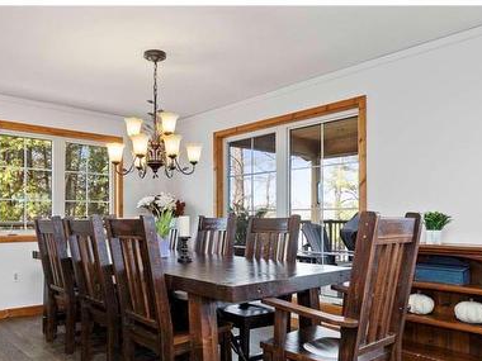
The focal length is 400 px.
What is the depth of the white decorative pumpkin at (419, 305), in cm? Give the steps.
Edges: (407, 304), (434, 304)
True size ≈ 19.4 cm
Apparent size = 434 - 407 = 27 px
Depth = focal length * true size / apparent size = 400 * 19.4 / 27 = 287.4 cm
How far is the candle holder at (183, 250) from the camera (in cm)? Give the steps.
Edges: (184, 236), (184, 263)
True size ≈ 19.3 cm
Apparent size = 263 - 236 = 27 px
Depth = focal length * true size / apparent size = 400 * 19.3 / 27 = 285.9 cm
